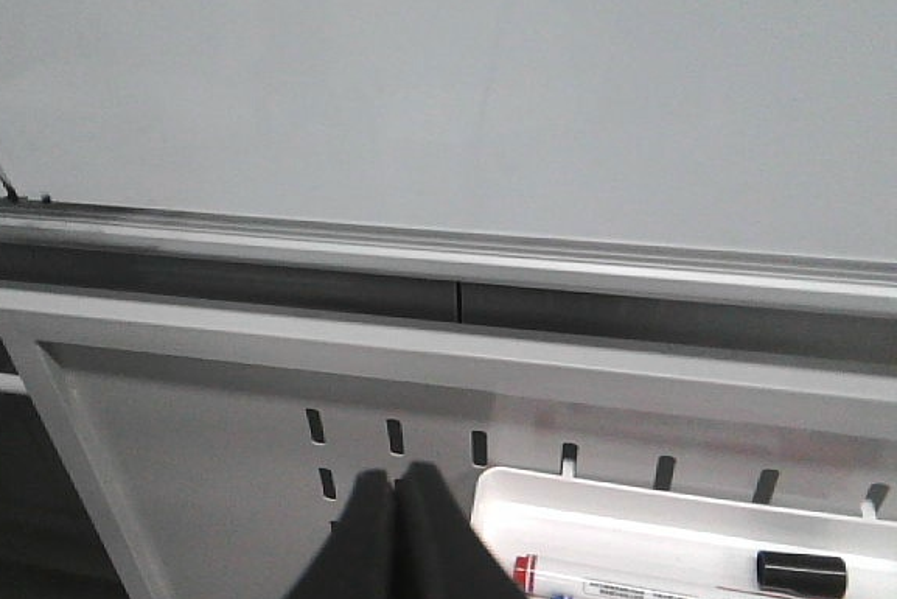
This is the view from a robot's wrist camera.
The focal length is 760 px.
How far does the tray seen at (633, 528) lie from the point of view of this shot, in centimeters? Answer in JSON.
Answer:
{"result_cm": 34.7}
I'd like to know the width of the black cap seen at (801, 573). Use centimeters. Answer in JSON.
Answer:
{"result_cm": 1.7}
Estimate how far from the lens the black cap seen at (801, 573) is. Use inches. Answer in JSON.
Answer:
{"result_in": 12.5}
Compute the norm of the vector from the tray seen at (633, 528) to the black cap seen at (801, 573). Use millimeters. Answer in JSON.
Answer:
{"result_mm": 68}
